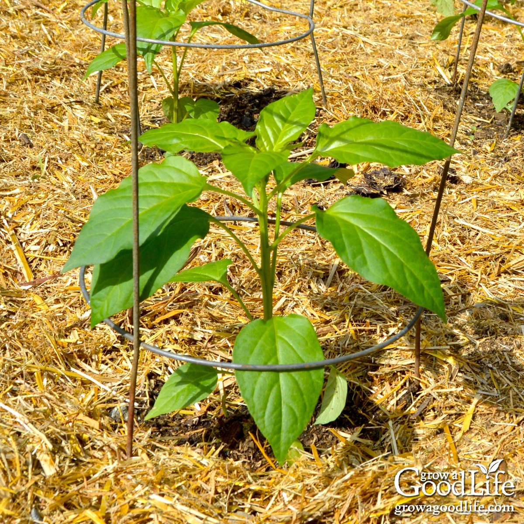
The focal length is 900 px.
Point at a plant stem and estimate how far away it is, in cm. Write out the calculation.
Location: (265, 255)
Edge pixels: (262, 180), (268, 319)
Apparent size = √((268 − 262)² + (319 − 180)²) = 139 px
Real size ≈ 11.8 cm
Depth = focal length × real size ÷ apparent size = 900 × 11.8 ÷ 139 = 76.4 cm
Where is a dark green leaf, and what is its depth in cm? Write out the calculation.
Location: (279, 388)
Edge pixels: (276, 316), (282, 463)
Apparent size = √((282 − 276)² + (463 − 316)²) = 147 px
Real size ≈ 11.5 cm
Depth = focal length × real size ÷ apparent size = 900 × 11.5 ÷ 147 = 70.4 cm
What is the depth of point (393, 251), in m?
0.686
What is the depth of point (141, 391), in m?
0.873
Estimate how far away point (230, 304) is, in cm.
98.1
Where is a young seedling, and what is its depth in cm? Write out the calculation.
Location: (261, 186)
Edge pixels: (91, 322), (453, 152)
Apparent size = √((453 − 91)² + (322 − 152)²) = 400 px
Real size ≈ 31.9 cm
Depth = focal length × real size ÷ apparent size = 900 × 31.9 ÷ 400 = 71.8 cm
